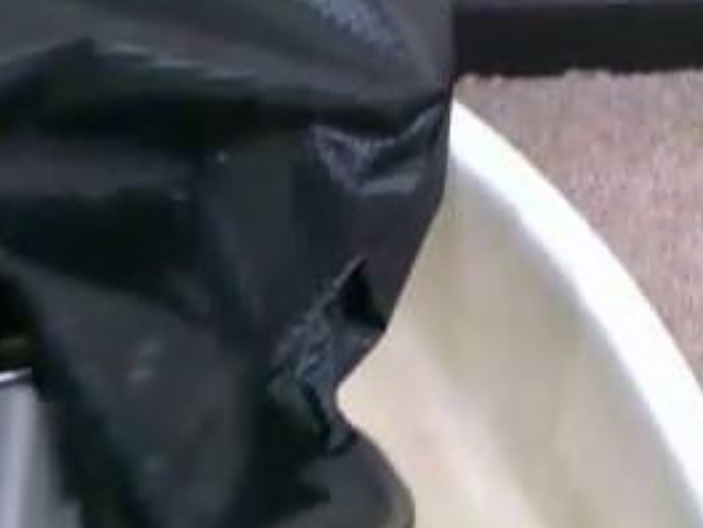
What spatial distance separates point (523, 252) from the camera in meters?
0.178

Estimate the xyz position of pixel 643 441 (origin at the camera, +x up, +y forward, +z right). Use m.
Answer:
(-0.025, 0.166, 0.056)

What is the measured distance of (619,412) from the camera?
169mm

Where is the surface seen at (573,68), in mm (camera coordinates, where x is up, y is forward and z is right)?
(96, 552, 145)

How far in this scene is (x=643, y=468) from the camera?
16.8cm

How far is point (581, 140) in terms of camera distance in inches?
21.03

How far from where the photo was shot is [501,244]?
0.181 meters

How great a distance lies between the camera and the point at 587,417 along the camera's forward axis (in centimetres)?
17.9

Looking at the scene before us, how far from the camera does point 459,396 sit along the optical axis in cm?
21.2

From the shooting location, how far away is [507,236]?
18.0cm

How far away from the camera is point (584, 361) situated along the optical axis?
0.175 meters
